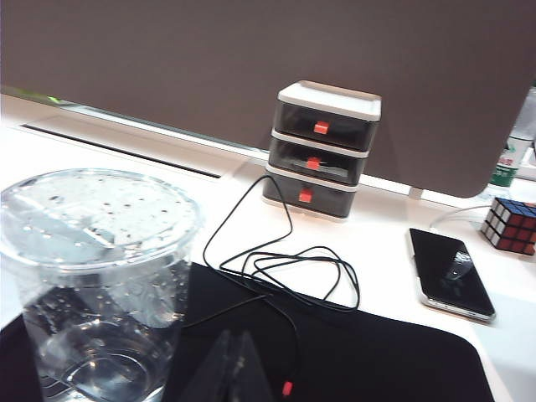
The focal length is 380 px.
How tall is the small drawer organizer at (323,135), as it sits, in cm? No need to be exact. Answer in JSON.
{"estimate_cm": 16}

